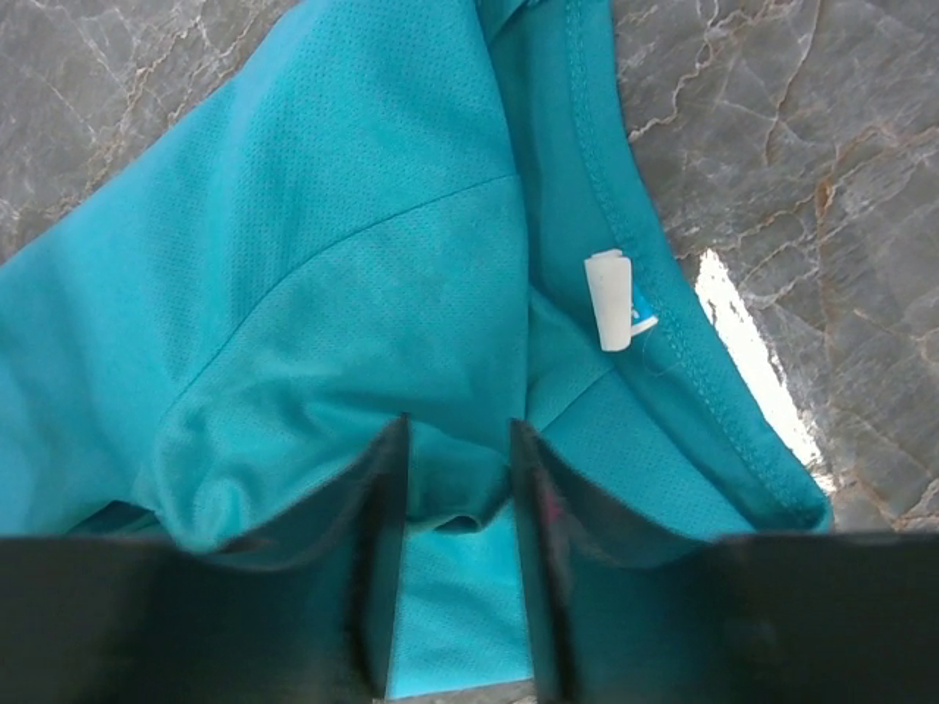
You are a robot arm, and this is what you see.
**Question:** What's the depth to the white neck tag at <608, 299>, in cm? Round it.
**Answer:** Looks like 16 cm.

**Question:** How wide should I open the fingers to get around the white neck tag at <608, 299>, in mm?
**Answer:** 15 mm

